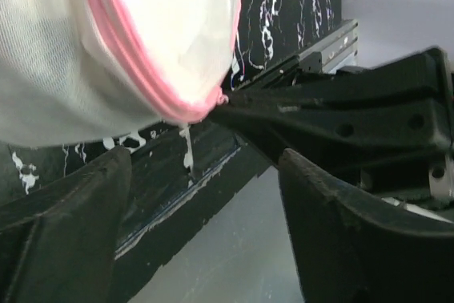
Q: Along the gripper's pointing direction, how far is the fingertip plane from the pink zipper? Tell me briefly.
A: 0.02 metres or so.
Q: Tell me the distance from the viewpoint to the bag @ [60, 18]. Tell me briefly.
A: The camera is 0.13 metres from the bag.
Q: need to line the fingers up with the bag, which way, left or right? Tell me briefly.
A: Easy: left.
Q: distance left right from fingers to the pink zipper? Tell me briefly.
A: Something like 0.03 metres to the left.
